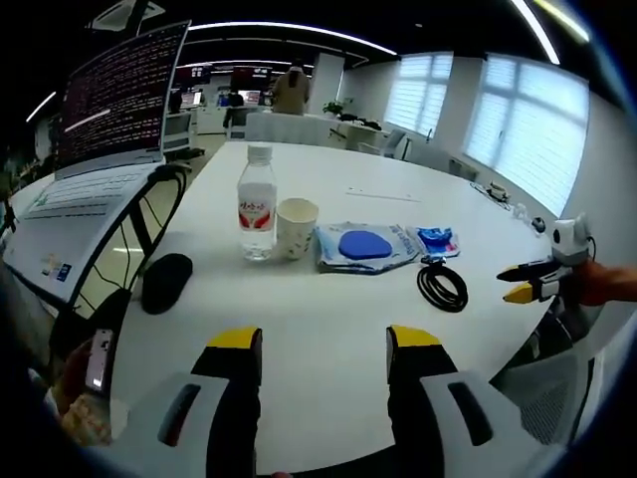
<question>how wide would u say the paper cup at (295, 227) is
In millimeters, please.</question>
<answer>53 millimeters</answer>
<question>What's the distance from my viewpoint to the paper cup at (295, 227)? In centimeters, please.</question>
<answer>28.8 centimeters</answer>
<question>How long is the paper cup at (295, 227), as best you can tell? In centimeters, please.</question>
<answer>9.7 centimeters</answer>
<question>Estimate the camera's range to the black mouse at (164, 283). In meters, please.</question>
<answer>0.215 meters</answer>
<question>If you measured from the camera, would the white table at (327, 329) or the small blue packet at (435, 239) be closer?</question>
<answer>the white table</answer>
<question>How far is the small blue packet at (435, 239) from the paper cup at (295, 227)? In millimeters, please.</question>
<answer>330 millimeters</answer>
